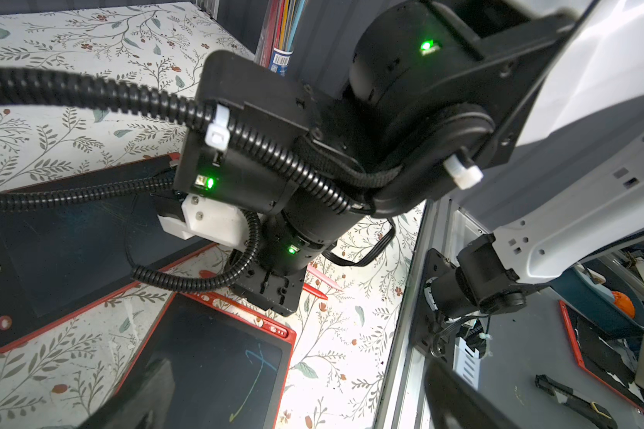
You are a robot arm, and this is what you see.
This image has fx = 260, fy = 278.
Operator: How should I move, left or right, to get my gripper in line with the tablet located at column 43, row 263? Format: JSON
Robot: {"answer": "left"}
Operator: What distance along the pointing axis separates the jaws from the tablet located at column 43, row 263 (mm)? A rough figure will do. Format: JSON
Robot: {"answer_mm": 136}
